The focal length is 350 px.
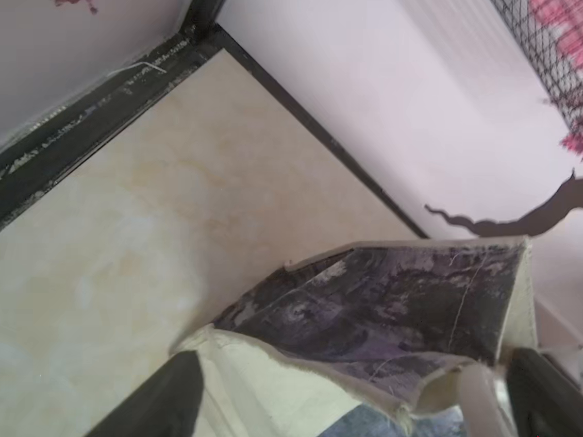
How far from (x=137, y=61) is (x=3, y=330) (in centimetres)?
31.3

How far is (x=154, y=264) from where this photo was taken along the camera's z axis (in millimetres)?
380

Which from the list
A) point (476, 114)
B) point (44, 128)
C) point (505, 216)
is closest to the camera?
point (44, 128)

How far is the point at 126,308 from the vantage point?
35.9 cm

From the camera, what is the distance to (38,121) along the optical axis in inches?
15.97

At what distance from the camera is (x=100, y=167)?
14.84 inches

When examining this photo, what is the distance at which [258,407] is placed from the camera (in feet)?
0.87

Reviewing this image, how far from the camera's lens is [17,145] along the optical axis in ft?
1.28

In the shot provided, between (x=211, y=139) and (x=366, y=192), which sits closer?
(x=211, y=139)

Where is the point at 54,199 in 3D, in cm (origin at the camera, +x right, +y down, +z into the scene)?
(-20.7, -2.0, 35.3)

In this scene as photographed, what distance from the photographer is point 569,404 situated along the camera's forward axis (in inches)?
2.58

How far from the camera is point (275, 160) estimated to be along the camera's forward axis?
48.8cm

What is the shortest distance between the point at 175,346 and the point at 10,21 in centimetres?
27.8

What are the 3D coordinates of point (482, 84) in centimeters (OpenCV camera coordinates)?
(25.0, -16.4, 40.3)

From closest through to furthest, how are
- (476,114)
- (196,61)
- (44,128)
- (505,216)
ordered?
(44,128) → (476,114) → (196,61) → (505,216)

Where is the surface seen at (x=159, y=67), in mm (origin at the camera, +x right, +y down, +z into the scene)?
(-169, -188, 472)

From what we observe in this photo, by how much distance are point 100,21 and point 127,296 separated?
247 millimetres

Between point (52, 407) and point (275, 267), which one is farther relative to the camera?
point (275, 267)

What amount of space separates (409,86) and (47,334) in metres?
0.46

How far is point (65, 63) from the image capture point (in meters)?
0.37

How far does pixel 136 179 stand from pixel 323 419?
283 mm

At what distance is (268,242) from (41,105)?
0.888ft

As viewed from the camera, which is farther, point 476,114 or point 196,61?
point 196,61
